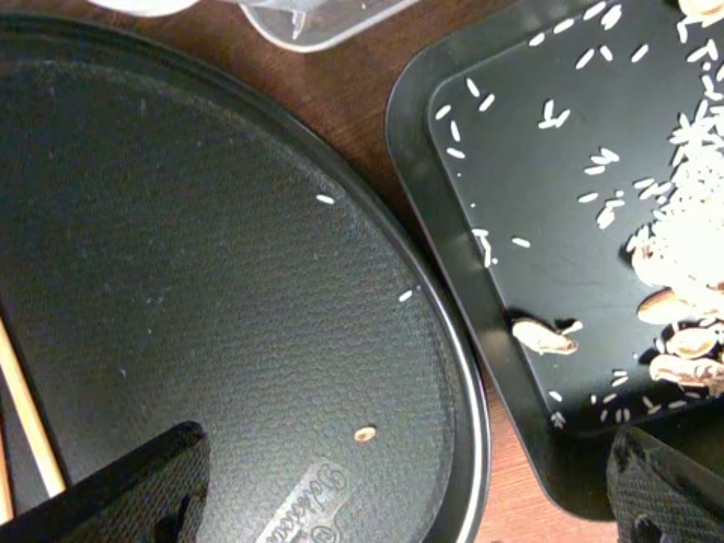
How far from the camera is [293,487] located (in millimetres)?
258

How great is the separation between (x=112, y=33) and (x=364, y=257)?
120mm

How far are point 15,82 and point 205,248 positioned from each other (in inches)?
3.86

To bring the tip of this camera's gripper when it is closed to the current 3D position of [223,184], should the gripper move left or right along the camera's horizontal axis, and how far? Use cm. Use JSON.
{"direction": "left", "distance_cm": 6.4}

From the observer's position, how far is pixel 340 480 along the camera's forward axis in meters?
0.25

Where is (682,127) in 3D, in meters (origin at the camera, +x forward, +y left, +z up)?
(0.161, -0.113, 0.051)

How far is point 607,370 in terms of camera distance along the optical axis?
199 mm

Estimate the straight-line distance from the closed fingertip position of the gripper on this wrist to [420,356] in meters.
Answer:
0.12

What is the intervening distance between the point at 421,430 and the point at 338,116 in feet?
0.47

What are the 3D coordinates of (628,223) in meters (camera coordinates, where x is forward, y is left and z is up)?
(0.176, -0.101, 0.018)

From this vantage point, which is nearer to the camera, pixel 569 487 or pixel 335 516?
pixel 569 487

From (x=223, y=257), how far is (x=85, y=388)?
11.4 cm

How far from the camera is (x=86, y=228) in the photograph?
0.23 m

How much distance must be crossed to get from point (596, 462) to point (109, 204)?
237 millimetres

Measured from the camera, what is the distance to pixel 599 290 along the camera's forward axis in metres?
0.19

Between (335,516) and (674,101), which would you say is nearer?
(674,101)

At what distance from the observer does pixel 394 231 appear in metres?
0.18

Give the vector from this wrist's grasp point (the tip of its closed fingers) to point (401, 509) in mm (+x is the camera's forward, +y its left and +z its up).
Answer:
(154, -12, -87)

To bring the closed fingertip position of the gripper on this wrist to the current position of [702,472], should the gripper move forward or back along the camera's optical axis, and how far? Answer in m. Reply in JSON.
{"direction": "back", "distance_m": 0.027}

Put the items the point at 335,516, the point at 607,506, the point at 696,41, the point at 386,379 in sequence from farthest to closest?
the point at 335,516, the point at 386,379, the point at 607,506, the point at 696,41

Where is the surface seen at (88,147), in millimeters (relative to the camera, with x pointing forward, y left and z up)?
(212, 113, 52)

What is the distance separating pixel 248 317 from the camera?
0.743ft

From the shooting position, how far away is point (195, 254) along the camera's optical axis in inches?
8.68

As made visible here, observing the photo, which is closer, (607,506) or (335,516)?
(607,506)

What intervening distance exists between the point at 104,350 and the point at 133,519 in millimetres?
199

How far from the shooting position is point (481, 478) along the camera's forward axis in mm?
214

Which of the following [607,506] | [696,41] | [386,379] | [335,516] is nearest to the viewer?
[696,41]
